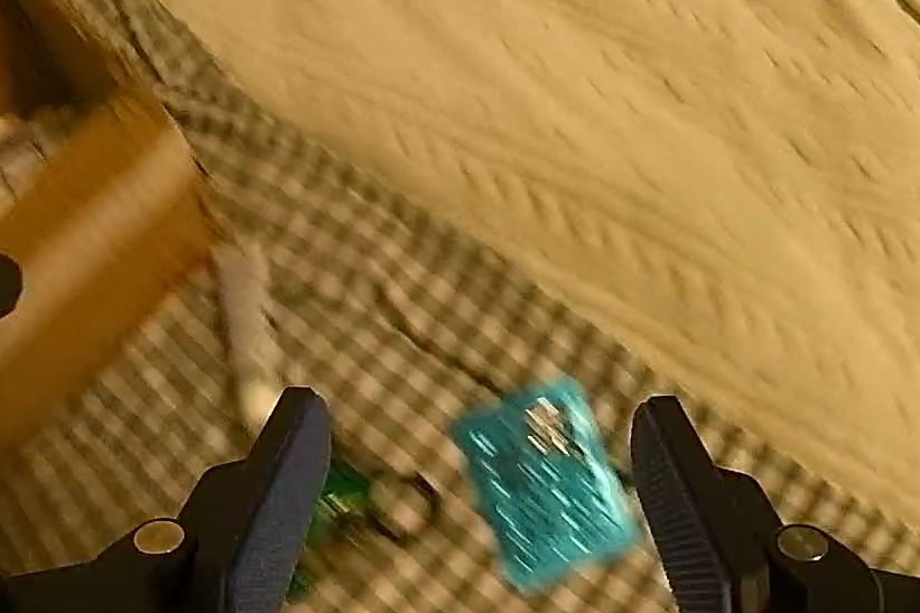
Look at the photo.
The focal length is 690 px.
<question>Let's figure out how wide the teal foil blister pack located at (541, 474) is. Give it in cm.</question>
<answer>6.8 cm</answer>
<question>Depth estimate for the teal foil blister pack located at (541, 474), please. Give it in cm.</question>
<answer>32.5 cm</answer>
